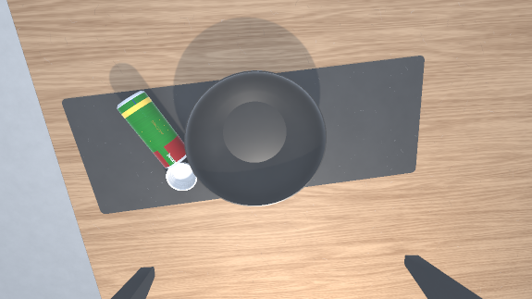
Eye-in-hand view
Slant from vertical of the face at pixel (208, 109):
49°
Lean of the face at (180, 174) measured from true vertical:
89°
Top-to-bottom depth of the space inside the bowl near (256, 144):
3 in
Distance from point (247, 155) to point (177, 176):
6 in
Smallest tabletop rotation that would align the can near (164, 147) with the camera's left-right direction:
59°
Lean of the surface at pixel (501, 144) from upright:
90°
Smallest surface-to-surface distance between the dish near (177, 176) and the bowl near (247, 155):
1 in
